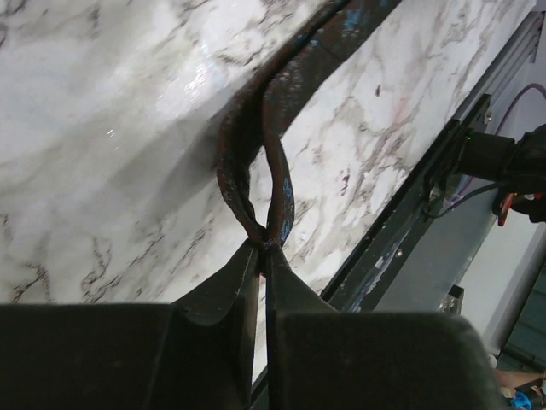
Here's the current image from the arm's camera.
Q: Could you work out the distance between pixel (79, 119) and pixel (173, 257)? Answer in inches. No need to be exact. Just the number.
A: 3
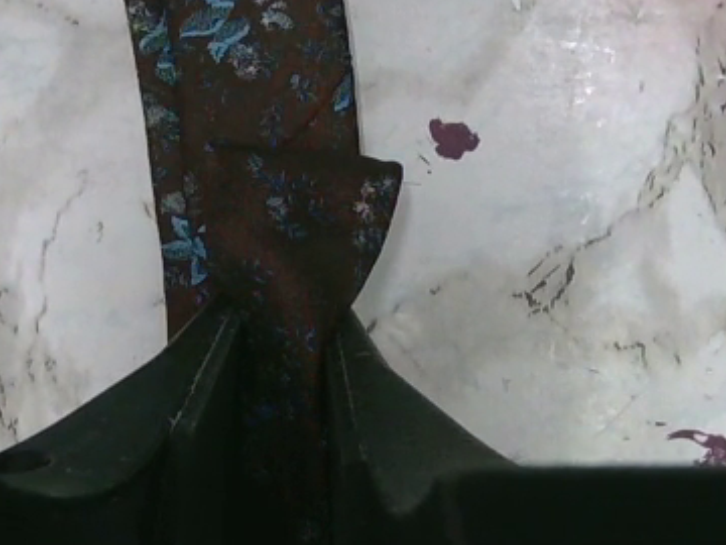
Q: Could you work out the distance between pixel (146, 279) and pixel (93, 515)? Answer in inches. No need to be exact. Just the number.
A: 4
